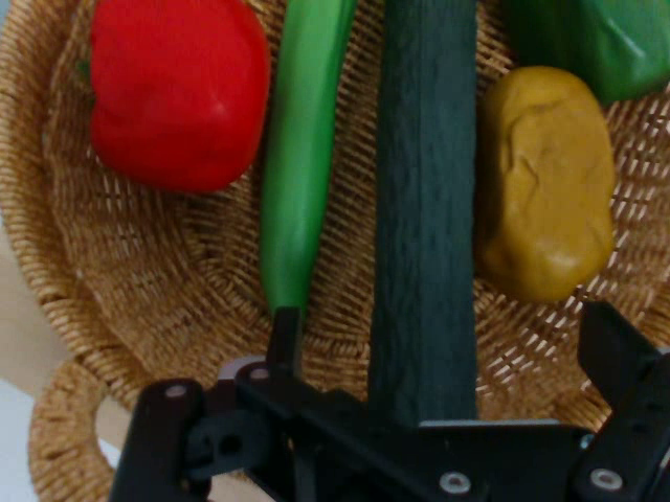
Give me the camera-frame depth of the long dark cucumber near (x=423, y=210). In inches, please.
~8.5 in
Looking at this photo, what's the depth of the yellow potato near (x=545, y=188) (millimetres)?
~234 mm
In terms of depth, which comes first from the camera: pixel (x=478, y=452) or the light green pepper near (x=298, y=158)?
pixel (x=478, y=452)
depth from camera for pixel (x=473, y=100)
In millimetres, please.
~241 mm
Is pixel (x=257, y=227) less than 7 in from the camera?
no
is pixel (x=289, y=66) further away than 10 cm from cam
yes
